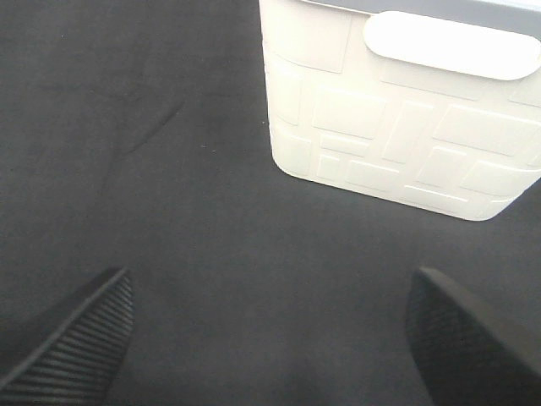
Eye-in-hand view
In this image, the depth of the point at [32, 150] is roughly 0.406 meters.
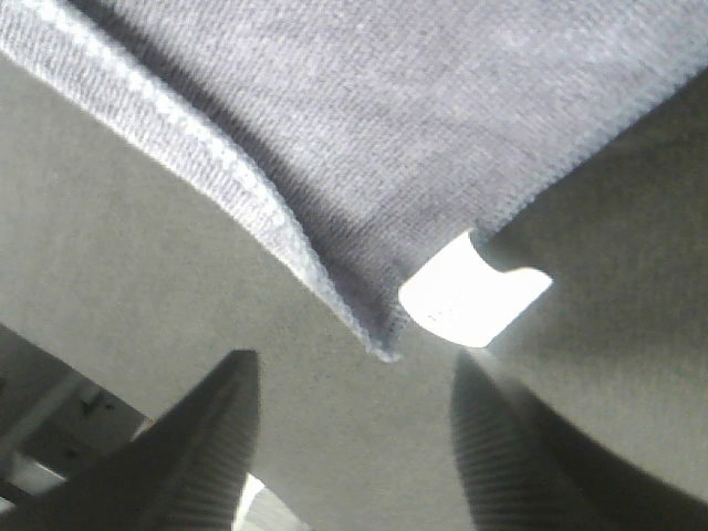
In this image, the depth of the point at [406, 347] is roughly 0.156 meters.
